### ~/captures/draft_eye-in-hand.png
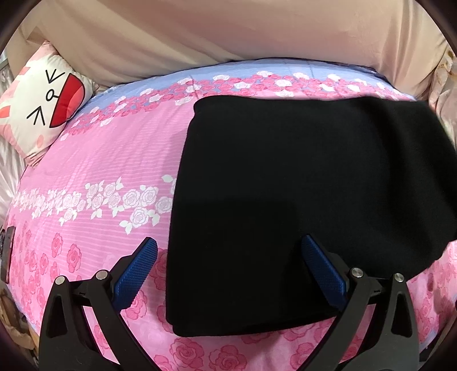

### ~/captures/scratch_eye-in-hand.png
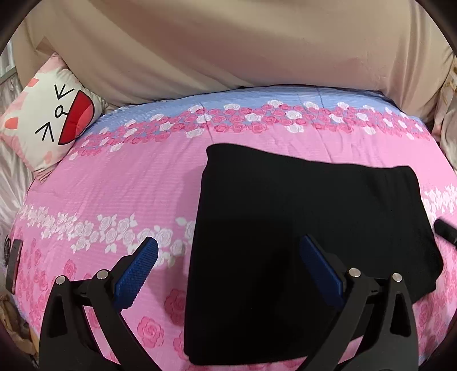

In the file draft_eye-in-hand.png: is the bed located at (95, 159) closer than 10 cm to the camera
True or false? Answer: false
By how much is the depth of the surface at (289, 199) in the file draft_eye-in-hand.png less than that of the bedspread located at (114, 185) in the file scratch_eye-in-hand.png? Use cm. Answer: 14.5 cm
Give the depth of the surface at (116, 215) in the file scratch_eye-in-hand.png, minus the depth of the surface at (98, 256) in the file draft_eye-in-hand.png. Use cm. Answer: 7.6 cm
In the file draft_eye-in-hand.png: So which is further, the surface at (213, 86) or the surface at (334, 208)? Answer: the surface at (213, 86)
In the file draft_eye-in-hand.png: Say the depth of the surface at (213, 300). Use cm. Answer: 9.6 cm
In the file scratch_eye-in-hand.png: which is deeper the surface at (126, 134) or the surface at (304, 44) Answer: the surface at (126, 134)
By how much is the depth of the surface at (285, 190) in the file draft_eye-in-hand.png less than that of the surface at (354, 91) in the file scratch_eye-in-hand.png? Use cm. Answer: 26.3 cm
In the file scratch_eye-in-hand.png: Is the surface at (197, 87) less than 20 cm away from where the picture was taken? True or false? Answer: false
